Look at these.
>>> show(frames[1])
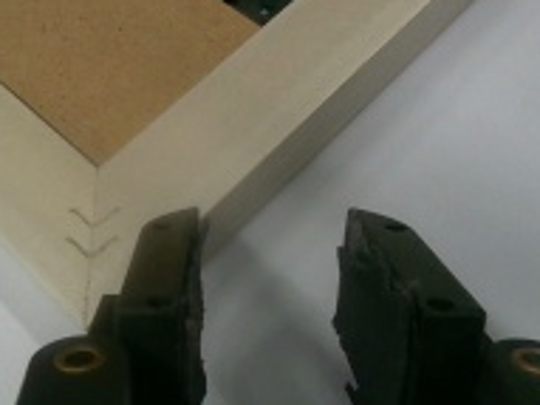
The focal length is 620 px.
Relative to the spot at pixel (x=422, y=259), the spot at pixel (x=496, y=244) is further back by 47 mm.
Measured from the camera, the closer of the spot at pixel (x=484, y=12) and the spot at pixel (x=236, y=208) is the spot at pixel (x=236, y=208).
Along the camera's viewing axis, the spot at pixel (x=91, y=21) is 135 mm out.
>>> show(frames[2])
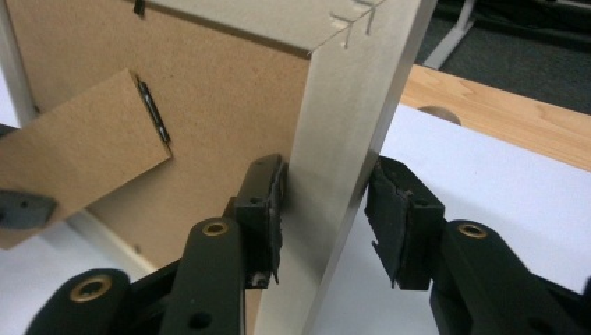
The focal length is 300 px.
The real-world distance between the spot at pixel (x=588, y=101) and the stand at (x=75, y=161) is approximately 1612 mm.
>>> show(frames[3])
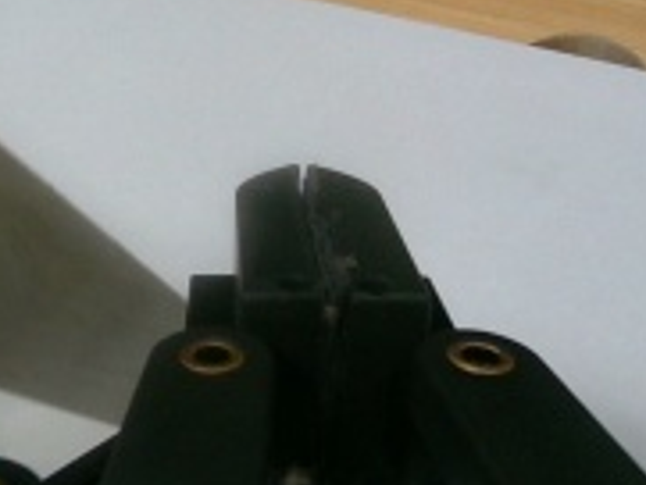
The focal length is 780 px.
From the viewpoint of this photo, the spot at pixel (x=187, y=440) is 61 mm away.
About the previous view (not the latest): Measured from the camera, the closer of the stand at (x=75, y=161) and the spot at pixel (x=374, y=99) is the spot at pixel (x=374, y=99).
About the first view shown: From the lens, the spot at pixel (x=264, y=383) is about 118 mm away.
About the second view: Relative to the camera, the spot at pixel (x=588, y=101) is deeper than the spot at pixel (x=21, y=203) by 995 mm.
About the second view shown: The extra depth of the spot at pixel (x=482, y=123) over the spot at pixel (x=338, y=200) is 221 mm.
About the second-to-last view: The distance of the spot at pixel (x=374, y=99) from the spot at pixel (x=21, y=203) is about 191 mm.
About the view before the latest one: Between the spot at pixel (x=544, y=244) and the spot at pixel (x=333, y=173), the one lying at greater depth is the spot at pixel (x=544, y=244).
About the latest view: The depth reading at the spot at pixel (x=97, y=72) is 309 mm.
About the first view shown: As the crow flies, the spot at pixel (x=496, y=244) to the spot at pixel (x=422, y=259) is 54 mm.
